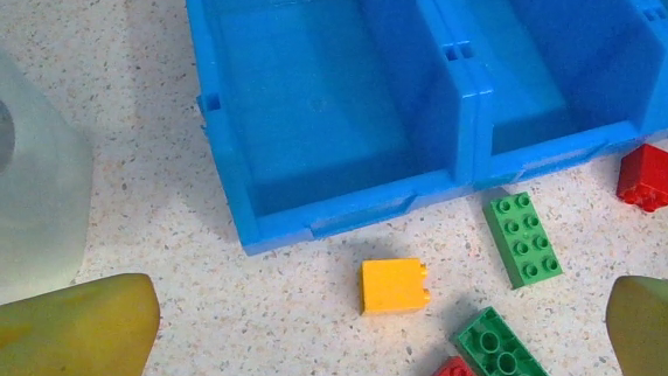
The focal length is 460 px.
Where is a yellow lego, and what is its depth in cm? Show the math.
Pixel: (392, 289)
Edge pixels: (362, 287), (422, 284)
Size in the image = sqrt((422 - 362)**2 + (287 - 284)**2) = 60 px
Physical size ~ 3.9 cm
Depth = focal length * physical size / size in the image = 460 * 3.9 / 60 = 29.9 cm
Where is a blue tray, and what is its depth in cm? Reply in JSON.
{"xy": [416, 40], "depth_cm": 31.0}
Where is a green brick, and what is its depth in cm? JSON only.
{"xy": [492, 349], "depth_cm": 29.1}
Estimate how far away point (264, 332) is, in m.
0.298
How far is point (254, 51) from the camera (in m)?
0.393
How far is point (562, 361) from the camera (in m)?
0.310
